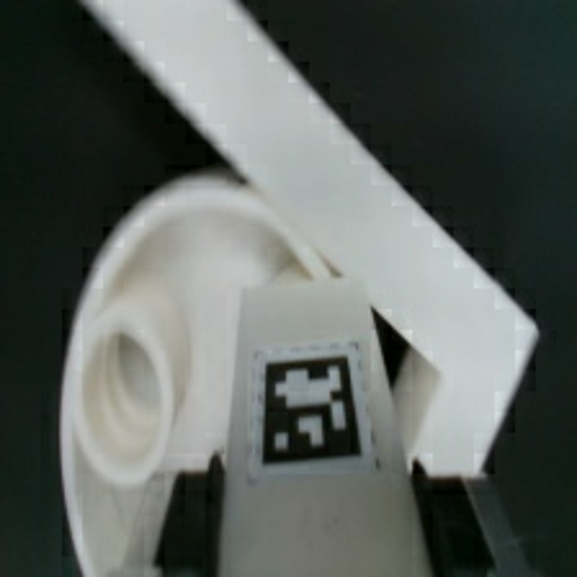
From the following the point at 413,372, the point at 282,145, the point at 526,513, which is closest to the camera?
the point at 282,145

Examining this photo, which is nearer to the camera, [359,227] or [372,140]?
[359,227]

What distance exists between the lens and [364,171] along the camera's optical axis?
113mm

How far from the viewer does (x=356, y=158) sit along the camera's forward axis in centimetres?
11.2

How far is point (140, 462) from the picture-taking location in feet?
0.48

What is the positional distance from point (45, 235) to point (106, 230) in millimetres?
24

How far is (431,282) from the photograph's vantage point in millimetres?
117

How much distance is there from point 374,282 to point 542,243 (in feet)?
0.22

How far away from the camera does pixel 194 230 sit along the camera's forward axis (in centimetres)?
14.0

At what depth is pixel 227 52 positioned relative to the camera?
4.34 inches

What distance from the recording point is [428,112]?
0.14m

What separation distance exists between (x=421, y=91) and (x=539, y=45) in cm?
3.8

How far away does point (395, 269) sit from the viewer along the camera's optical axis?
0.383 feet

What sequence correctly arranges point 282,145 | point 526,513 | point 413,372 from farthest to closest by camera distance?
1. point 526,513
2. point 413,372
3. point 282,145

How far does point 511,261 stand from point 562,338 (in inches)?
1.01

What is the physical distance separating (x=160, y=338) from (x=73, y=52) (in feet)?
0.21

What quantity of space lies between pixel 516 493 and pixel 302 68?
121 millimetres

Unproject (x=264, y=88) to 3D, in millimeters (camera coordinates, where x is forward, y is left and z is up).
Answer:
(111, 8, 30)

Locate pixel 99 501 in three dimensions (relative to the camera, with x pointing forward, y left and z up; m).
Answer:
(0.144, 0.068, -0.043)

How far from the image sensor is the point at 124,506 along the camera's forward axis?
15.4 centimetres

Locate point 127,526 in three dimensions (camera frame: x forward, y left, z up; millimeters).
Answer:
(155, 62, -52)

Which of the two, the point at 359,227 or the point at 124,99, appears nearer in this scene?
the point at 359,227

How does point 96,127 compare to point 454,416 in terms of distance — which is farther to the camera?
point 96,127
